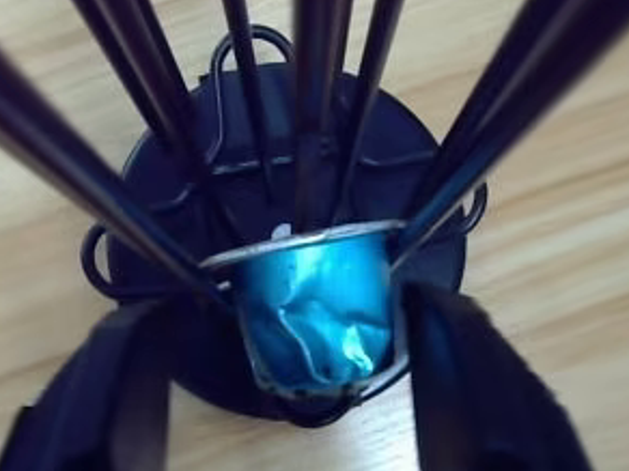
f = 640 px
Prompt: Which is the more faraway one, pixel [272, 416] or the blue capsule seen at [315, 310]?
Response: pixel [272, 416]

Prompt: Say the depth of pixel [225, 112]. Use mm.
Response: about 202 mm

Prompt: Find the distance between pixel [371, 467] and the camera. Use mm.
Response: about 192 mm

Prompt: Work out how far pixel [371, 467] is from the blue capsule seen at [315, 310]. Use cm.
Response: about 9.6 cm

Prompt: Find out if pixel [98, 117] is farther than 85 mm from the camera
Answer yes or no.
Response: yes

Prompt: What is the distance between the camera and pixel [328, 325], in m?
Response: about 0.118 m

